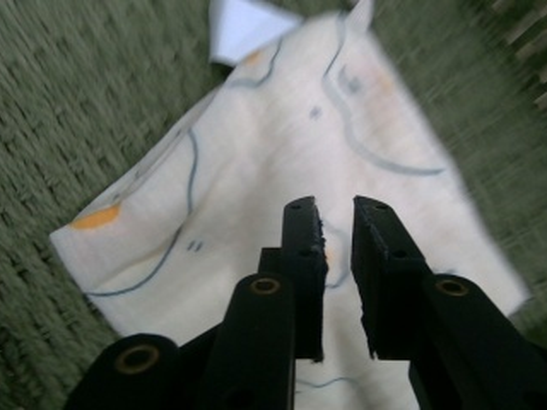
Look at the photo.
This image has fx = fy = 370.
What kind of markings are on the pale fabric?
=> It has wavy blue-grey lines, small dark marks and a few orange patches.
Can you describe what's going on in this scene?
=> A dark two-fingered gripper is positioned over a white piece of fabric with a simple printed design. The fabric lies a bit rumpled on a green, woven-looking surface.
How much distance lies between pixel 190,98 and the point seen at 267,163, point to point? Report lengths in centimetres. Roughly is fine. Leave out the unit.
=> 5
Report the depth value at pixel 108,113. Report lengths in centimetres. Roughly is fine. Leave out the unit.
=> 16
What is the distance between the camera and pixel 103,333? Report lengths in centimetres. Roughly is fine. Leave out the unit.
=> 16
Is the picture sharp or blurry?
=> Somewhat blurry and soft.
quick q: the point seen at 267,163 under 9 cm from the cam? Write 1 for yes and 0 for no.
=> 0
